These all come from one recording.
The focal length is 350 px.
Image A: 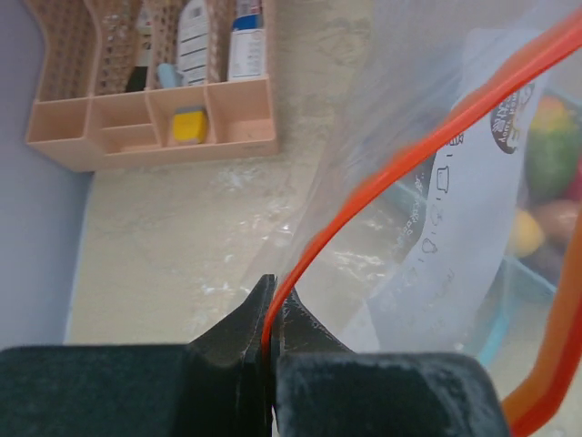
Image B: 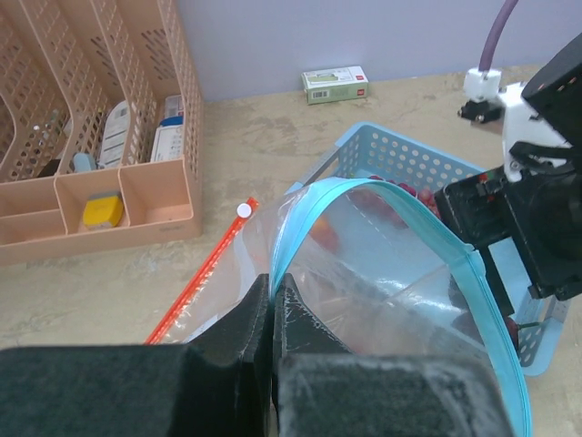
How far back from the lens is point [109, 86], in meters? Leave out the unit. 0.615
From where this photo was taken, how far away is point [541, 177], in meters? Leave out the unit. 0.236
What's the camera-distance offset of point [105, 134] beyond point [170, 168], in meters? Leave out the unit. 0.107
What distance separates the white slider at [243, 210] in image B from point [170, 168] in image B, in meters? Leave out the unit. 0.130
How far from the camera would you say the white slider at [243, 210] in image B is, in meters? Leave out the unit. 0.401
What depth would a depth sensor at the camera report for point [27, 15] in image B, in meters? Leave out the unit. 0.436
